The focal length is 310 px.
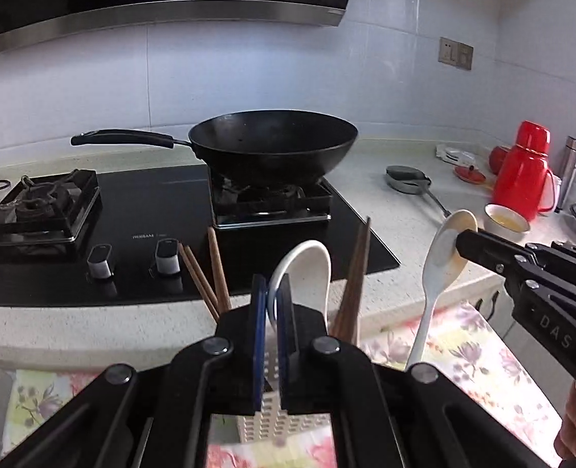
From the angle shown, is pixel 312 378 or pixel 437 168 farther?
pixel 437 168

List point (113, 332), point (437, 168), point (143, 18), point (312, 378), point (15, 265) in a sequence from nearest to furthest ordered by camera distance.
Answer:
point (312, 378), point (113, 332), point (15, 265), point (143, 18), point (437, 168)

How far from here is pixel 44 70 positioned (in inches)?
21.47

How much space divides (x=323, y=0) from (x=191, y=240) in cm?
59.8

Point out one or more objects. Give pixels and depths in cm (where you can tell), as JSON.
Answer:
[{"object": "white ceramic spoon", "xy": [307, 275]}, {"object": "white slotted utensil basket", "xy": [270, 408], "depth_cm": 26.5}, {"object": "wok", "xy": [273, 150]}]

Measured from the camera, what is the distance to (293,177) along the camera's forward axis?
19.01 inches

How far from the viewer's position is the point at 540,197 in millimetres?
584

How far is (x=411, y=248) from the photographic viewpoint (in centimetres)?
52.9

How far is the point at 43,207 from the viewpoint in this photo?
0.435m

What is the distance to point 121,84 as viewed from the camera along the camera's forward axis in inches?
25.52

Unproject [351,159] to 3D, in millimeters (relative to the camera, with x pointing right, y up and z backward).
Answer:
(182, 210, -869)

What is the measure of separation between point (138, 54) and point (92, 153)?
0.976ft

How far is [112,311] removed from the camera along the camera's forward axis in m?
0.356

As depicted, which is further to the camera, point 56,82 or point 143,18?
point 56,82

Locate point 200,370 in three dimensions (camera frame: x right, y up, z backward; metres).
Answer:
(-0.020, -0.032, -0.067)

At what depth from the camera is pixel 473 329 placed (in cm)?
48.9

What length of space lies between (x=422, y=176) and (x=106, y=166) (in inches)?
32.37

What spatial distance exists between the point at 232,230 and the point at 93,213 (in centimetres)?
29.1
